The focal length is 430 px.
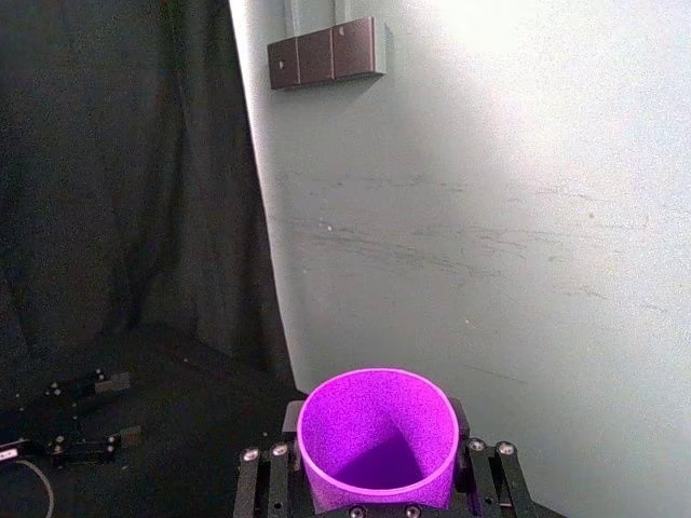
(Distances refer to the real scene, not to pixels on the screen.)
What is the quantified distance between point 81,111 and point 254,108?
13.78 inches

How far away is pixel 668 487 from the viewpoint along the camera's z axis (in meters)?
0.623

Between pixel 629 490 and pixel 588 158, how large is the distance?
0.519 meters

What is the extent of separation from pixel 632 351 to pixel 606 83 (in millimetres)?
374

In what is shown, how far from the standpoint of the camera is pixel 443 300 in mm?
783

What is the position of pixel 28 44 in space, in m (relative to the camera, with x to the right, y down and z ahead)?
(-0.527, -0.359, 0.704)

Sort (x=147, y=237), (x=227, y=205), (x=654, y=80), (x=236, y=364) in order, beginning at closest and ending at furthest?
(x=654, y=80) → (x=236, y=364) → (x=147, y=237) → (x=227, y=205)

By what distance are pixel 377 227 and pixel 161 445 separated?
1.702 feet

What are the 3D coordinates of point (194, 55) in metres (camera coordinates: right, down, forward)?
(-0.309, -0.421, 0.869)

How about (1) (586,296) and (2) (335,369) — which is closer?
(1) (586,296)

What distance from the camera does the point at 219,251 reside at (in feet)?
3.207

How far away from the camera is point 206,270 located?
0.979 metres

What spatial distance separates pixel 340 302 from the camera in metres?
0.953

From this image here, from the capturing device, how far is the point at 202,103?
0.901 metres

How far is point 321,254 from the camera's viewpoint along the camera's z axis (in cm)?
95.2

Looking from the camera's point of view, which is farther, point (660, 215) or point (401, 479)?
point (660, 215)

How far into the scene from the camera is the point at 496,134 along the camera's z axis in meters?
0.653

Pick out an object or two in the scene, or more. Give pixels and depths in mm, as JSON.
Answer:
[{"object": "cup", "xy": [377, 433], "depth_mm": 164}]
